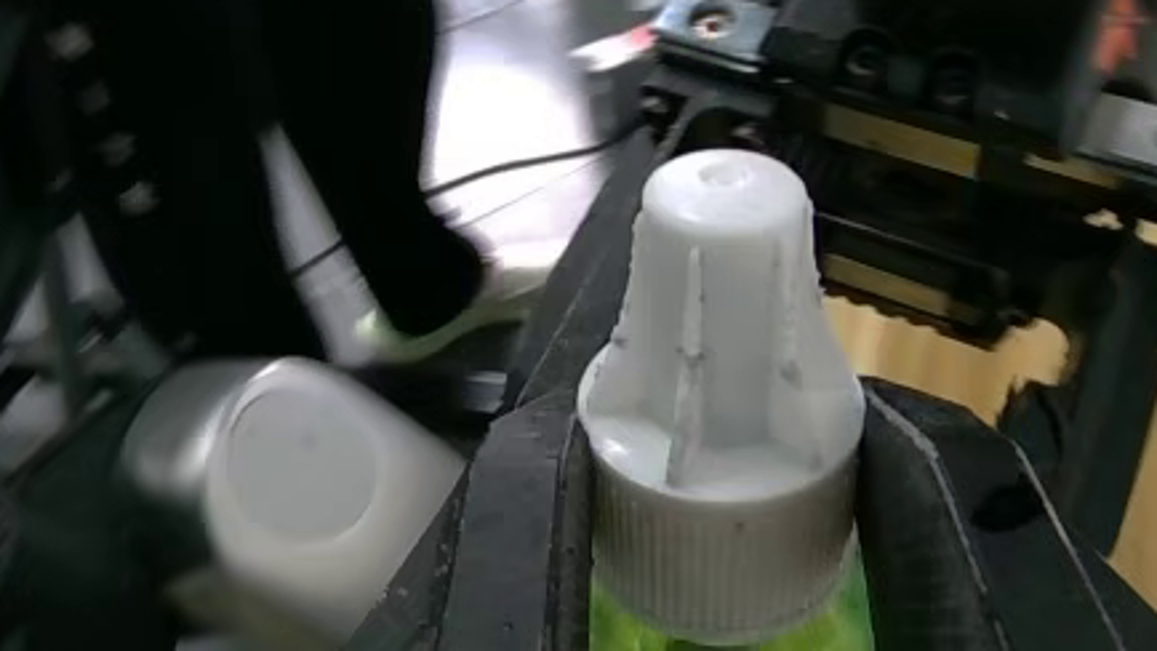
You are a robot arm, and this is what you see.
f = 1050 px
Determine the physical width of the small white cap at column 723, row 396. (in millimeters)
Somewhere near 24 millimeters.

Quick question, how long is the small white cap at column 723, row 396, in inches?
It's about 1.7 inches long.

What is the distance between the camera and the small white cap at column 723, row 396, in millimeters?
That's 84 millimeters.

